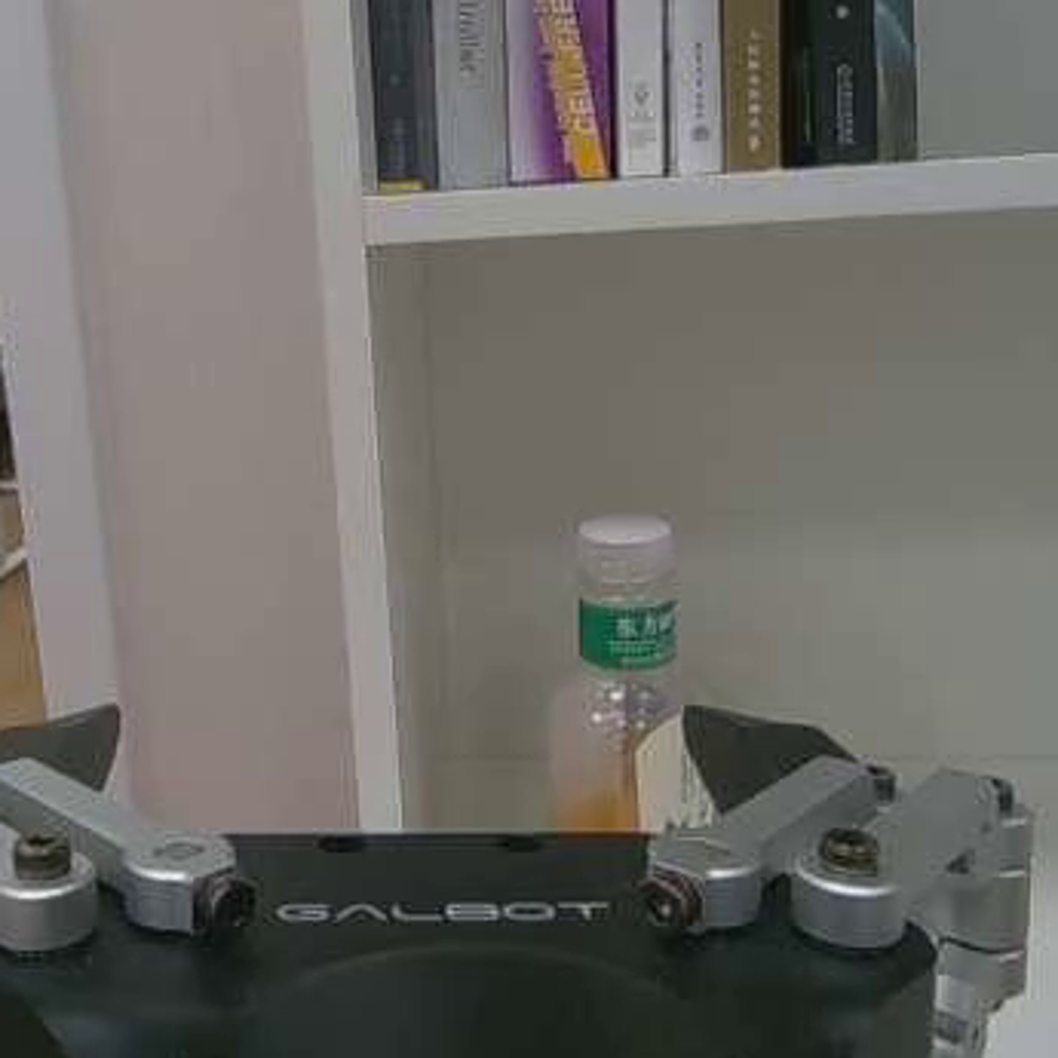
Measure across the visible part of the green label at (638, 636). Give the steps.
Physical size ~ 3.8 cm
Edge pixels: (581, 636), (676, 636)
Size in the image = 676 - 581 = 95 px
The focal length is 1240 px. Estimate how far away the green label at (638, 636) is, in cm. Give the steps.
Depth = focal length * physical size / size in the image = 1240 * 3.8 / 95 = 49.6 cm
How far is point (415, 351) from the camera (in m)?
0.65
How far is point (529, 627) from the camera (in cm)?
73.8
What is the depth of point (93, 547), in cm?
76.8
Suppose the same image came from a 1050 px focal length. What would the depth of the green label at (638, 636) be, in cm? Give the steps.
Depth = focal length * physical size / size in the image = 1050 * 3.8 / 95 = 42.0 cm
